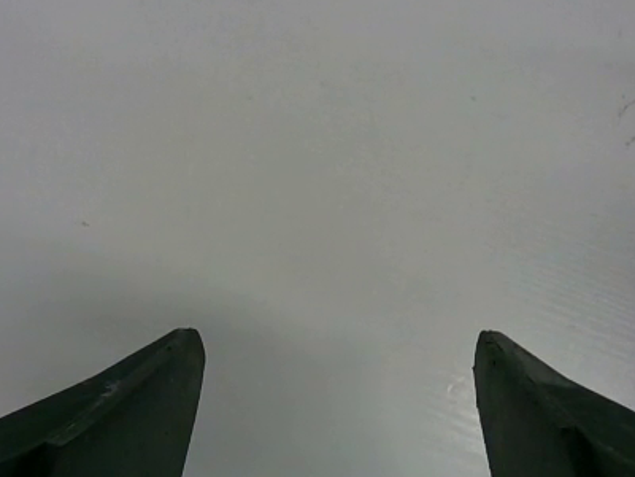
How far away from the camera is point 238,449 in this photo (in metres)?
0.260

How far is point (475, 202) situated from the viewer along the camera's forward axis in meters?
0.279

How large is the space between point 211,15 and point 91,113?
75 mm

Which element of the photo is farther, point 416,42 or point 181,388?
point 416,42

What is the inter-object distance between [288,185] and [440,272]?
3.13 inches

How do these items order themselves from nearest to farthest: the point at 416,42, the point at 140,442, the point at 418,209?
the point at 140,442 → the point at 418,209 → the point at 416,42

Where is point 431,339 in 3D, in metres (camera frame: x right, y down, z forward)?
(0.049, 0.044, 0.266)

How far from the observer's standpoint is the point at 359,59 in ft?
0.983

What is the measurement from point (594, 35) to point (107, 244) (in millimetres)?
250

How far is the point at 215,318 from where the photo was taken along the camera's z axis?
27.4cm

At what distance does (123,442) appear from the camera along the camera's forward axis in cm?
10.3

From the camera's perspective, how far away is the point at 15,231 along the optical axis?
0.951 feet

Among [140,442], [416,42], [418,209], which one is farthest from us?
[416,42]

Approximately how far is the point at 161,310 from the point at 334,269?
0.078 m

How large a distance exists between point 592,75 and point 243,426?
228mm

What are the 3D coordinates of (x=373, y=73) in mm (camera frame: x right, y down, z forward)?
(27, -78, 297)

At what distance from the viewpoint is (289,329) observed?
0.271 meters

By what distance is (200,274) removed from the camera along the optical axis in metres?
0.279

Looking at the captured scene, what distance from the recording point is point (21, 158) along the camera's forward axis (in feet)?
0.980

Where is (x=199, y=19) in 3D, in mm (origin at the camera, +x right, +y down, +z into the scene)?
(-57, -105, 310)

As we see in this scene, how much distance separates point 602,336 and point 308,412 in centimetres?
13.2

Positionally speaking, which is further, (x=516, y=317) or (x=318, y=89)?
(x=318, y=89)

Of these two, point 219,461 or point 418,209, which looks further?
point 418,209
